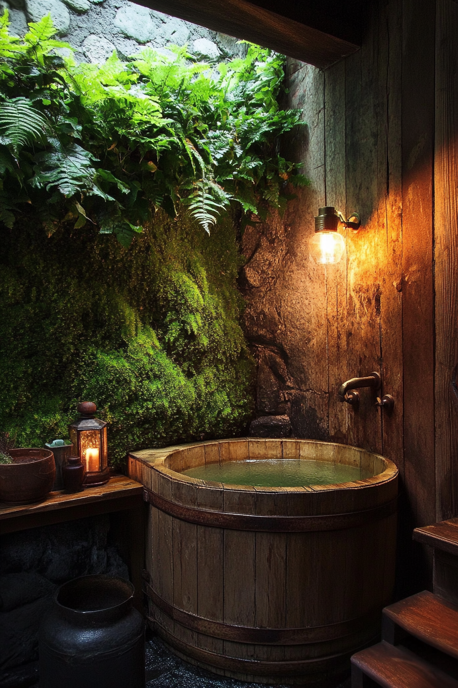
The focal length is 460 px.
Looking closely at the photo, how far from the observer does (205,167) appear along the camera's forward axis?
312cm

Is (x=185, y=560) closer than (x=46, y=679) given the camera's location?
No

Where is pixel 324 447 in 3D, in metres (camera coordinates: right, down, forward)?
(0.67, 0.72, 3.21)

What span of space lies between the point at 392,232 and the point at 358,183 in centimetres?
47

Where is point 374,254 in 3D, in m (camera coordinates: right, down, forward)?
(0.93, -0.57, 2.91)

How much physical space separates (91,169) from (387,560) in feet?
8.77

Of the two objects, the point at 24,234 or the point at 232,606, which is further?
the point at 24,234

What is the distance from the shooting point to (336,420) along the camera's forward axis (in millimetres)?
3229

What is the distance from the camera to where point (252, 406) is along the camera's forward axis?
3709 millimetres

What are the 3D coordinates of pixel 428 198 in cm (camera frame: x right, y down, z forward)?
(111, -81, 257)

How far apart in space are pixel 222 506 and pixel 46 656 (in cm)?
98

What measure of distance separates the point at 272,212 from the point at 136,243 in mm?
1162

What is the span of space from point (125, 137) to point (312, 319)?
1.76 metres

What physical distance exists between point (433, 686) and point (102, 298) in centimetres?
255

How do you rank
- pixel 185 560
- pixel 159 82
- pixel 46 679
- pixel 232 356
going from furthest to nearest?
pixel 232 356, pixel 159 82, pixel 185 560, pixel 46 679

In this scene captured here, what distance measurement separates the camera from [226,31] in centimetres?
286

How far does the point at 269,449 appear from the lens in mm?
3348

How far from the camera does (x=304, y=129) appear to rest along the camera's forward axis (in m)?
3.46

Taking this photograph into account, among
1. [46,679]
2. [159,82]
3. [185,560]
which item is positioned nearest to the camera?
[46,679]

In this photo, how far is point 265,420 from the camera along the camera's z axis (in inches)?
144

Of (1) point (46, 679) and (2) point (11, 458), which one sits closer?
(1) point (46, 679)

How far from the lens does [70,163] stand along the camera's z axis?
250 centimetres

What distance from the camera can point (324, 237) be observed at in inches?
117
